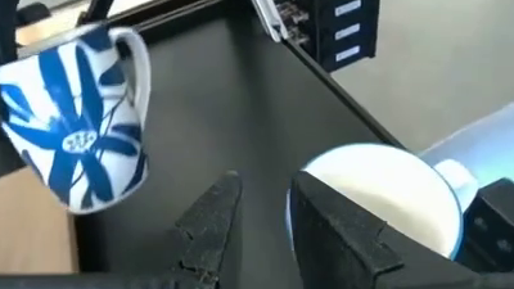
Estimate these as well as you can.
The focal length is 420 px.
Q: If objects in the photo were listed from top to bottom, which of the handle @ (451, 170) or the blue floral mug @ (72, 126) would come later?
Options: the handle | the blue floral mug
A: the handle
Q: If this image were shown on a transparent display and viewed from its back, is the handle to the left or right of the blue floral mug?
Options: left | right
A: left
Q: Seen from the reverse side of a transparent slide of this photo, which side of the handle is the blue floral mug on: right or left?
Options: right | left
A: right
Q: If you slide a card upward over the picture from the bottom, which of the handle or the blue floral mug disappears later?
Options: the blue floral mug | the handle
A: the blue floral mug
